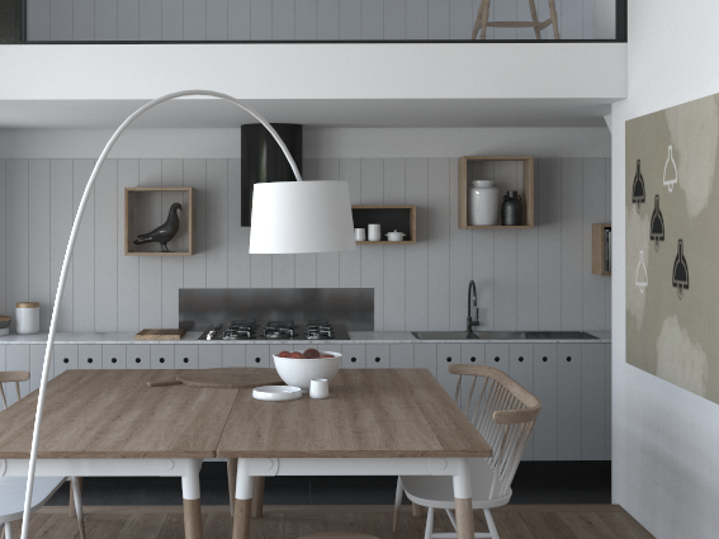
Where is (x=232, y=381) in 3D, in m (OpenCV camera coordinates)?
(-0.59, 0.52, 5.26)

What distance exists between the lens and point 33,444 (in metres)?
3.66

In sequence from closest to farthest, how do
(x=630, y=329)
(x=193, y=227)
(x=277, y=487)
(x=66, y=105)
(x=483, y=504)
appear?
(x=483, y=504) < (x=630, y=329) < (x=66, y=105) < (x=277, y=487) < (x=193, y=227)

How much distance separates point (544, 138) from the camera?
7767mm

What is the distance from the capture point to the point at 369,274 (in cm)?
774

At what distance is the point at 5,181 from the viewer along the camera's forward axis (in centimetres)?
759

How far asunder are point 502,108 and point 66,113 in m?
2.54

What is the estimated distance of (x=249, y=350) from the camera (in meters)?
7.15

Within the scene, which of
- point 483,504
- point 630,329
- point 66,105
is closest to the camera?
point 483,504

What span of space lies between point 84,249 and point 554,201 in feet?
10.7

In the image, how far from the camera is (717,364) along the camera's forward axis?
4491 millimetres

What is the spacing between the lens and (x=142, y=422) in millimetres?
4283

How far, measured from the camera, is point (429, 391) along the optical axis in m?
5.10

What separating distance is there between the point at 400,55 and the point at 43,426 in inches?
107

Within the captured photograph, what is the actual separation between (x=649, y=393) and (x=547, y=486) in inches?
67.9

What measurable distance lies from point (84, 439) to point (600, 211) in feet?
15.6

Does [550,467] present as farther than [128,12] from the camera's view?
Yes

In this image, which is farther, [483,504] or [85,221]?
[85,221]

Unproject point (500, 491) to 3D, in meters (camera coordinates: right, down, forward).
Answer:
(0.54, 0.85, 4.37)

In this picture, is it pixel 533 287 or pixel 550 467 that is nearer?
pixel 550 467

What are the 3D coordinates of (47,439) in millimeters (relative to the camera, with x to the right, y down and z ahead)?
(-1104, 602, 3957)

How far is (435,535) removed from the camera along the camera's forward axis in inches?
171

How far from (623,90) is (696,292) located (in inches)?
60.5
